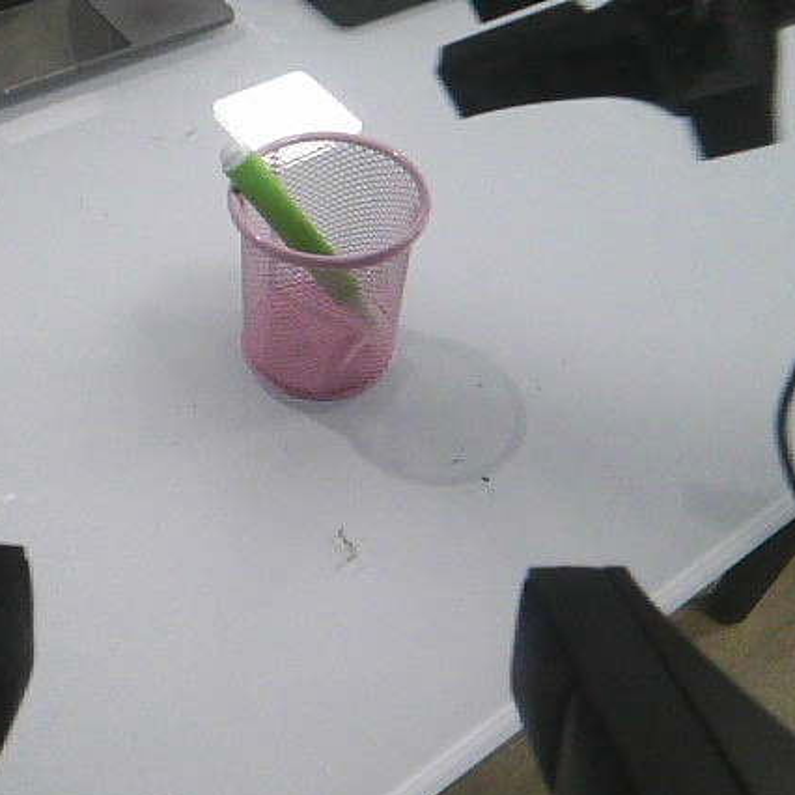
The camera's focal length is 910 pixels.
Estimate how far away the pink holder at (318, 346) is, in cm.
43.3
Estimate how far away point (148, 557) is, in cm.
40.5
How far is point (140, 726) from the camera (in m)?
0.361
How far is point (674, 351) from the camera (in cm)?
48.1
